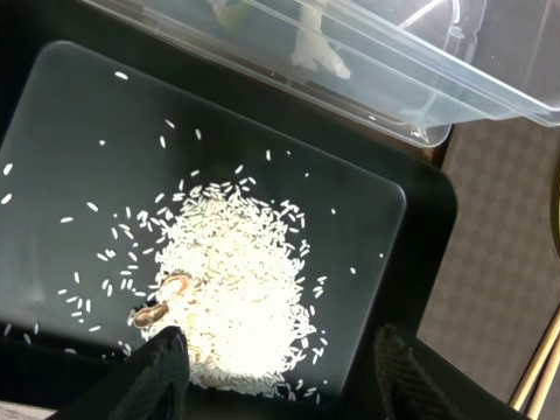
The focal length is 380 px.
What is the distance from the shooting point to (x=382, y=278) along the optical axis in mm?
270

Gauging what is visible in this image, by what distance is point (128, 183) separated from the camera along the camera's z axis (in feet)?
0.714

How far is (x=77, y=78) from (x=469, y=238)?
287mm

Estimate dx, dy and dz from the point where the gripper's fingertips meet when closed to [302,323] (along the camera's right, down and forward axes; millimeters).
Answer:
(16, 42, 159)

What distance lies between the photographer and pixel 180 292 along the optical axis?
8.93 inches

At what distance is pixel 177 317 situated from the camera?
22.6cm

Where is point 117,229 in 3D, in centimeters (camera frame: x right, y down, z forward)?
(-9.4, 1.1, 21.7)

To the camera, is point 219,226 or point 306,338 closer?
point 219,226

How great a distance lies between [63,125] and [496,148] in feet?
0.985

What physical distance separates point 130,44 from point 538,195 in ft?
1.052

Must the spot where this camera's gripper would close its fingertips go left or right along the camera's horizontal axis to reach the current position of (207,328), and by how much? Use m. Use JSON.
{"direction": "left", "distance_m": 0.043}

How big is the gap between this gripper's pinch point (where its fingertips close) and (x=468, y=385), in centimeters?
4.6

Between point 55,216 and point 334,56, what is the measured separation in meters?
0.175

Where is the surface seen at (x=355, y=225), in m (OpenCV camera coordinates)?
(0.052, 0.011, 0.262)

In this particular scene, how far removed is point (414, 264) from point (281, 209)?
0.320 feet

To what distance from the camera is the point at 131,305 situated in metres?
0.222

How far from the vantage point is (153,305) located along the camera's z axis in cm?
22.4

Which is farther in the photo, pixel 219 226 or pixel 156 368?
pixel 219 226

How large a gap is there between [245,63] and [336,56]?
0.183ft

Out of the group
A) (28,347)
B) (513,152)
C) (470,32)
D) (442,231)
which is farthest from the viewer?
(513,152)

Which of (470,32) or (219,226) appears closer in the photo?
(219,226)

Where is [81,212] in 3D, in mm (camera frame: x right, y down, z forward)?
(-112, 2, 211)

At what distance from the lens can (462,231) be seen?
28.9cm

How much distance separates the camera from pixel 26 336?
20.7cm

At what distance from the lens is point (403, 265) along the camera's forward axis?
26.4cm

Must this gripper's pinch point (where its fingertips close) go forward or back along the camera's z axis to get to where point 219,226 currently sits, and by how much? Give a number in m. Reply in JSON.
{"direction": "forward", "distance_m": 0.138}

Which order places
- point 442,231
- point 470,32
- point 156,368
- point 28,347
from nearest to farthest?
point 156,368
point 28,347
point 442,231
point 470,32
